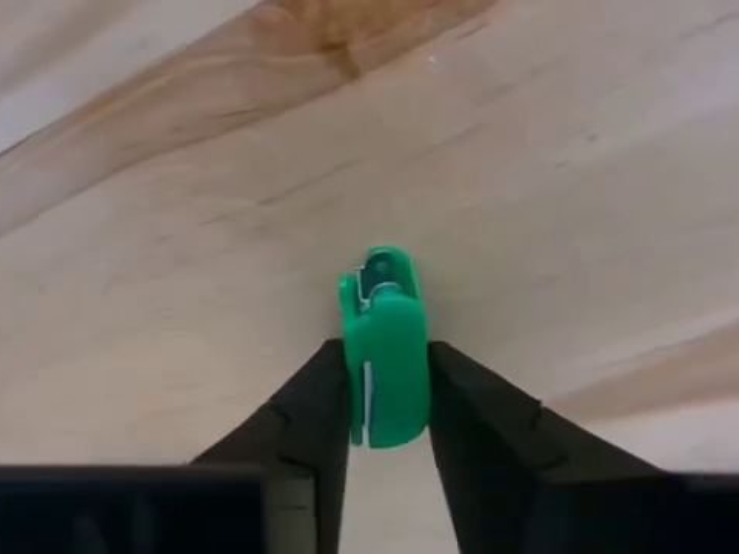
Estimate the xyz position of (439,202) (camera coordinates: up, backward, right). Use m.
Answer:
(0.014, -0.097, 0.013)

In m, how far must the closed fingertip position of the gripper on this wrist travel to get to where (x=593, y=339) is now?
0.05

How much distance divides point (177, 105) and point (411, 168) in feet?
0.14

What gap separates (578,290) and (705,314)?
0.03 meters

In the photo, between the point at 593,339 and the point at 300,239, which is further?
the point at 593,339

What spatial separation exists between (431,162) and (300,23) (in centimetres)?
3.2

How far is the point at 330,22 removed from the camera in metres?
0.08

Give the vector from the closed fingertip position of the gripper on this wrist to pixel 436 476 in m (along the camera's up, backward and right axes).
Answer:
(-0.040, -0.042, 0.017)

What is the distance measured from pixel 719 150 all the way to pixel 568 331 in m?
0.05

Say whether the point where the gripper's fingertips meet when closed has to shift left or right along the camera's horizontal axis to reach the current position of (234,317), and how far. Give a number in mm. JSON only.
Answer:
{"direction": "left", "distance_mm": 34}

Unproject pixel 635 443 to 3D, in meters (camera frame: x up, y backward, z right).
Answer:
(-0.047, -0.142, 0.074)

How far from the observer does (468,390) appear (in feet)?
0.26

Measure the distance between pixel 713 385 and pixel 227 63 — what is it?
0.460 ft

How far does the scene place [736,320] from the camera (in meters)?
0.12

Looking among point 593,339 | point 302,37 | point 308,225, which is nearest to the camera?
point 302,37

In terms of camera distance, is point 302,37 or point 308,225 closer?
point 302,37

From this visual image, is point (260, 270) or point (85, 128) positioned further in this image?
point (260, 270)

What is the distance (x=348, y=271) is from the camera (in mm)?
105

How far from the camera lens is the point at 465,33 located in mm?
79

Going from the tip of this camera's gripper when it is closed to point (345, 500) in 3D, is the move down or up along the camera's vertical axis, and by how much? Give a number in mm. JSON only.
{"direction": "down", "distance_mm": 51}

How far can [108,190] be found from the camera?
9.1cm

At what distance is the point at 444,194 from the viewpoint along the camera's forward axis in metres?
0.10

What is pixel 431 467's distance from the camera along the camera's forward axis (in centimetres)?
14.8

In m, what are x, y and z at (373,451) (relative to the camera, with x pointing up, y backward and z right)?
(-0.050, -0.143, 0.001)

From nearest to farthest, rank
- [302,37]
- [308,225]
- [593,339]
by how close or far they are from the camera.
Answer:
[302,37], [308,225], [593,339]

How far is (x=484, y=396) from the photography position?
78 mm

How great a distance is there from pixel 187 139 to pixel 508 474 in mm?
73
